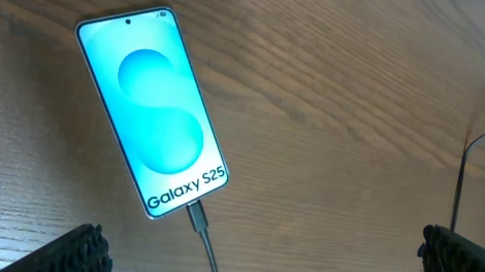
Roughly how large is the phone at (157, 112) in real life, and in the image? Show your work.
True span ≈ 14.5 cm
Edge pixels: (121, 14), (191, 201)
Span in the image = sqrt((191 - 121)^2 + (201 - 14)^2) = 200 px
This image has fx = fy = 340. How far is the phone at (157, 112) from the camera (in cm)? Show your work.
Depth = focal length * true span / span in the image = 340 * 14.5 / 200 = 24.6 cm
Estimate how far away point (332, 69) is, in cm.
35.5
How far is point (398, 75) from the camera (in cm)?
41.7
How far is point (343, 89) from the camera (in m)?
0.362
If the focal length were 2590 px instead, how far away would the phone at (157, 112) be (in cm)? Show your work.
Depth = focal length * true span / span in the image = 2590 * 14.5 / 200 = 187.8 cm
